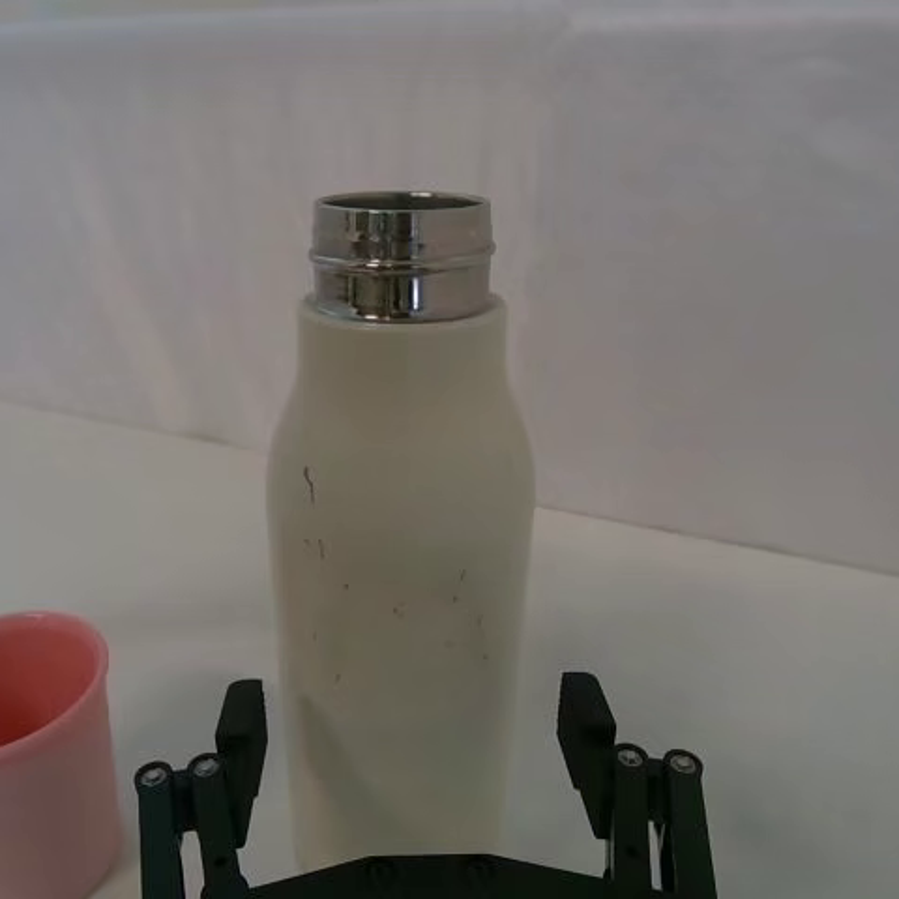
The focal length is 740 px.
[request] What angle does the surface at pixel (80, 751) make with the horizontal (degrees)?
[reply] 83
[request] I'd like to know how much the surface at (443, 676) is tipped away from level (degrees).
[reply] 90
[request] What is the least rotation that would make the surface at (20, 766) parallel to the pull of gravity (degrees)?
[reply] 7
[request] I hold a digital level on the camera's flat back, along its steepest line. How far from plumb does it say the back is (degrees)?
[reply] 24
